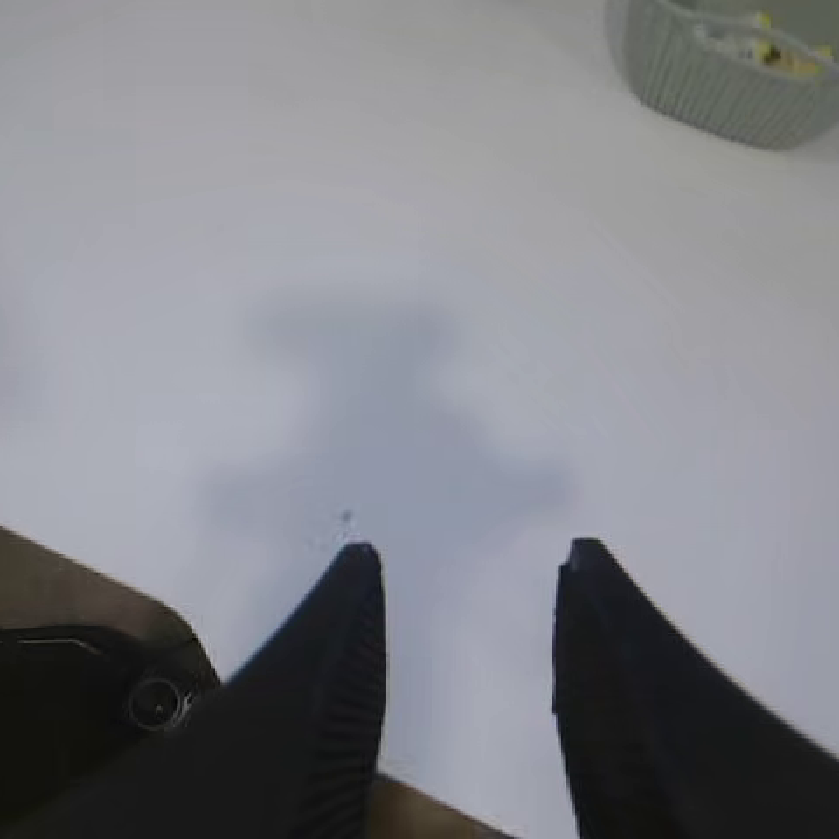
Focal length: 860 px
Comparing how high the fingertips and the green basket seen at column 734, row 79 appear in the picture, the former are lower.
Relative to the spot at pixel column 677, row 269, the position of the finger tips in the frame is lower.
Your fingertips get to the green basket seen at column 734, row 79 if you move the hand 0.151 metres to the right, 0.032 metres up and 0.384 metres forward.
